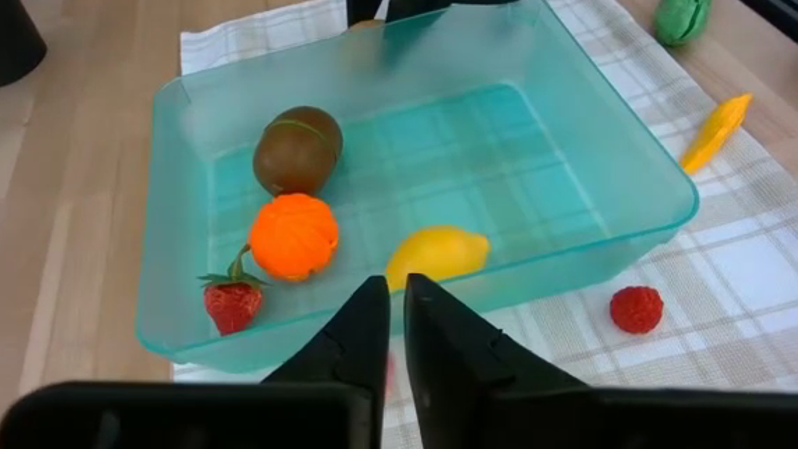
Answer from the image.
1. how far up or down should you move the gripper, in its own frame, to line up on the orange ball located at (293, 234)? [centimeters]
Down 3.9 cm.
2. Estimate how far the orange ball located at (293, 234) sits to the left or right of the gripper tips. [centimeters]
Left 4.5 cm.
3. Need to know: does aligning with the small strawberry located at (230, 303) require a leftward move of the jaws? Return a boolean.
True
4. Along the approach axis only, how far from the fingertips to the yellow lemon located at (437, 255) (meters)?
0.109 m.
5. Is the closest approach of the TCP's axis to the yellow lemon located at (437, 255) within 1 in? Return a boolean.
False
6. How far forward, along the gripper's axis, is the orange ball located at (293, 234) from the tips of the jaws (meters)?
0.135 m.
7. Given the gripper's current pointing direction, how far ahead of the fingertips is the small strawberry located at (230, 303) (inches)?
4.5 in.
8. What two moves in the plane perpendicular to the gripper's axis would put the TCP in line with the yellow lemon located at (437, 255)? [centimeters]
Right 3.0 cm; down 4.0 cm.
